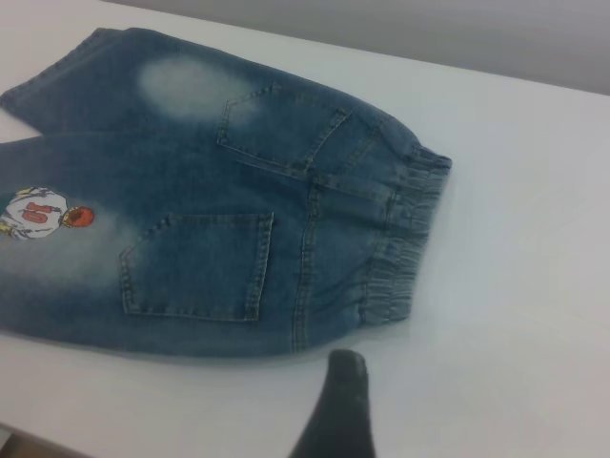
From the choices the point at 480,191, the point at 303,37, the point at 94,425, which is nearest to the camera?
the point at 94,425

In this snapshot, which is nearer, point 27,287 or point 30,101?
point 27,287

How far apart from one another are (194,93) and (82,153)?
15.2 cm

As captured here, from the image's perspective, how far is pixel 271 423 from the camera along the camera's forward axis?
0.433 metres

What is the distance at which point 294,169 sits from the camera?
602 mm

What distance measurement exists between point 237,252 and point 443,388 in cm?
21.2

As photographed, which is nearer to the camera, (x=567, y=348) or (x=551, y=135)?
(x=567, y=348)

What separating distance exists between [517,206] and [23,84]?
0.590m

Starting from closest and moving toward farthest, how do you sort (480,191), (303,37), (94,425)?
1. (94,425)
2. (480,191)
3. (303,37)

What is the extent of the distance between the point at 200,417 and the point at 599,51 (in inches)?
24.54

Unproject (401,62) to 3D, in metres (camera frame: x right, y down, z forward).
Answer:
(0.131, -0.221, 0.752)

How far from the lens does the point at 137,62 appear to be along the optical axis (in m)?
0.736

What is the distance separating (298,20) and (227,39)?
0.107 meters

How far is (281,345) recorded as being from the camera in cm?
47.0

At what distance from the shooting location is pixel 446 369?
46.0 cm

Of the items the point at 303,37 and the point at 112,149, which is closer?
the point at 112,149

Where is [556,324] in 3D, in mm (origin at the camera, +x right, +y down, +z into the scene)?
(212, 76, 486)

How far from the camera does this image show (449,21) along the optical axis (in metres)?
0.750

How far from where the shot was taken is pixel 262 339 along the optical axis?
1.553ft

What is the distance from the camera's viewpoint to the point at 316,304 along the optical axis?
19.30 inches

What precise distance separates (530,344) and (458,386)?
0.073m

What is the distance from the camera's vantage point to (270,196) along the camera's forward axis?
22.70 inches

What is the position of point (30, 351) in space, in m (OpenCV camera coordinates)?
(-0.219, 0.096, 0.475)
